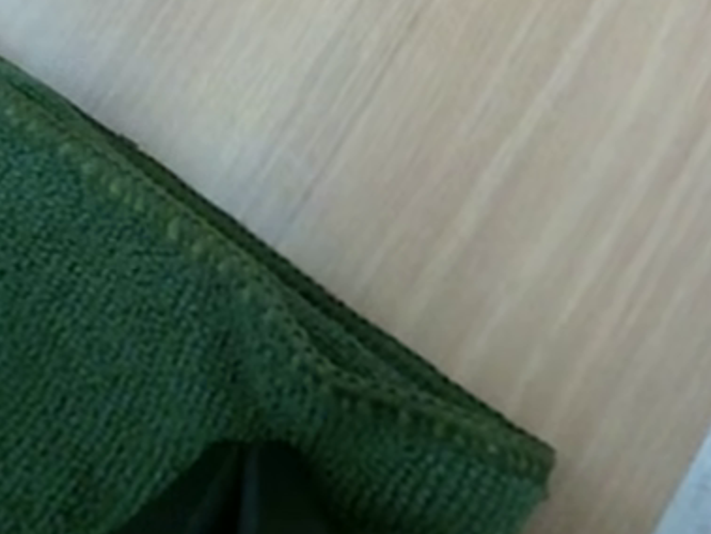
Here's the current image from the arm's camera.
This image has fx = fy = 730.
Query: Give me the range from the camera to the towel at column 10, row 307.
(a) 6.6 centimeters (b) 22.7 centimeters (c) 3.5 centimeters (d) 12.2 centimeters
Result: (d)
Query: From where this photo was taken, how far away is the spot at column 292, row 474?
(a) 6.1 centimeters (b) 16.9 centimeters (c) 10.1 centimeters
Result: (c)
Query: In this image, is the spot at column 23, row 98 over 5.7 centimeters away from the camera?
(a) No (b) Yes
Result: (b)
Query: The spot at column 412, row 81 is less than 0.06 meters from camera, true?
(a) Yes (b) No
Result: (b)
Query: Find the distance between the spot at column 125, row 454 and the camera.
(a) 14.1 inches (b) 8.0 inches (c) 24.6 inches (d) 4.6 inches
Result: (d)
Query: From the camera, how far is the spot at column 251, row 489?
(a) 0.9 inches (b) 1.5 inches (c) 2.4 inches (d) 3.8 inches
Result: (d)
